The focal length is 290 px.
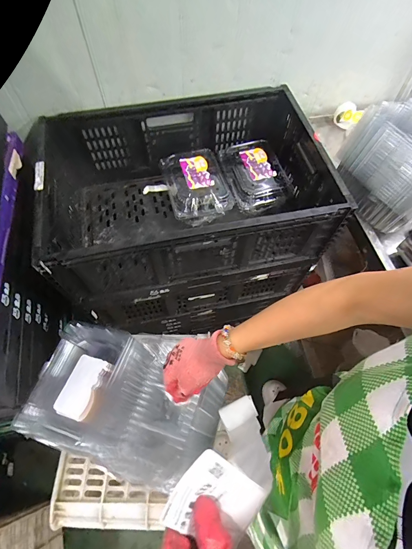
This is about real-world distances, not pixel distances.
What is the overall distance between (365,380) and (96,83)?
775mm

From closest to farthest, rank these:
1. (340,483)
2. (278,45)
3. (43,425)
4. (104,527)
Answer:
(340,483) → (43,425) → (104,527) → (278,45)

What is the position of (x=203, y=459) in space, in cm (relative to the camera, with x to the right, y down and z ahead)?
(-0.2, 13.9, 22.0)

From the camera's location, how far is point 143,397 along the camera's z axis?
1.828 feet

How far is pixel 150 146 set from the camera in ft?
2.677

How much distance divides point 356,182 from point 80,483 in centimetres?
85.9

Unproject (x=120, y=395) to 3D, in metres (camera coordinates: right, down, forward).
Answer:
(-0.160, 0.227, 0.552)

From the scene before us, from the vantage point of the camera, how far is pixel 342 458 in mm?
199

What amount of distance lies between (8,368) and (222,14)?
84.5 cm

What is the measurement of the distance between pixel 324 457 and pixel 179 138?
2.652 ft

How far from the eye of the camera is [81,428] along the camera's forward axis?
0.514 metres

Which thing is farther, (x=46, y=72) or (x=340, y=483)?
(x=46, y=72)

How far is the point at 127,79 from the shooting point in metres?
0.682

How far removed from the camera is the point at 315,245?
66.8cm

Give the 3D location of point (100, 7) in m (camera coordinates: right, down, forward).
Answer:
(-0.201, -0.509, 0.559)

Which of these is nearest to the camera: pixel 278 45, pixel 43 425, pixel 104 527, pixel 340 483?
pixel 340 483

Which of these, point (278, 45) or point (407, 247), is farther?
point (278, 45)

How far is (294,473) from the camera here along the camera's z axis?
1.039ft

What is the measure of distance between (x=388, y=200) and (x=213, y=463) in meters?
0.575

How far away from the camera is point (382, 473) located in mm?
170

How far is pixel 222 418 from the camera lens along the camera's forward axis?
54.0 centimetres

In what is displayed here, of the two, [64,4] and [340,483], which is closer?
[340,483]

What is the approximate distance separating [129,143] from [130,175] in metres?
0.107
